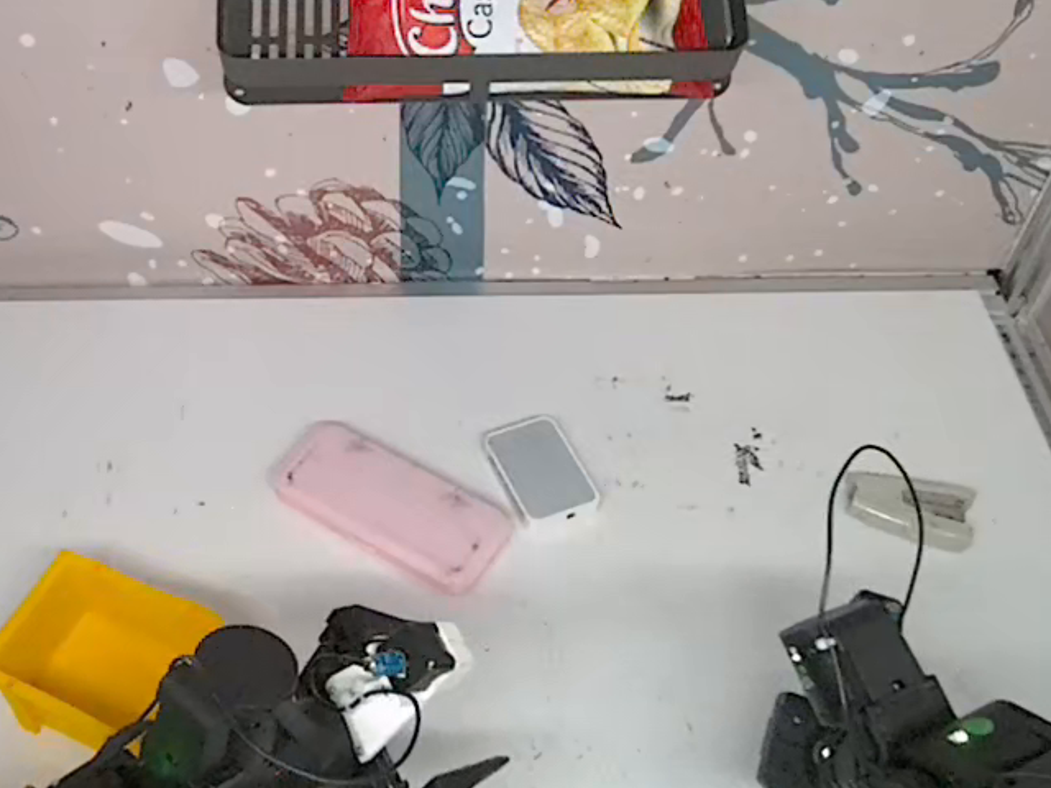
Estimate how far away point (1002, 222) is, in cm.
122.4
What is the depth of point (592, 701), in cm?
94.4
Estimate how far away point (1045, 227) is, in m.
1.200
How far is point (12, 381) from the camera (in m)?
1.178
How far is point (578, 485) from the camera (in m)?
1.056
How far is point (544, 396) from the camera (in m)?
1.145
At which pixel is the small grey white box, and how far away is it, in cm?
(542, 476), 106.2 cm
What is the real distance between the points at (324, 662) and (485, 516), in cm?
32.4
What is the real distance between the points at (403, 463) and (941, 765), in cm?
54.6
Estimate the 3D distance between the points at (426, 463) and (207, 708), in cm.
50.3
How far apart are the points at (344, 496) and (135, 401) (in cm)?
23.7
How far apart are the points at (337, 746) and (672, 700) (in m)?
0.361
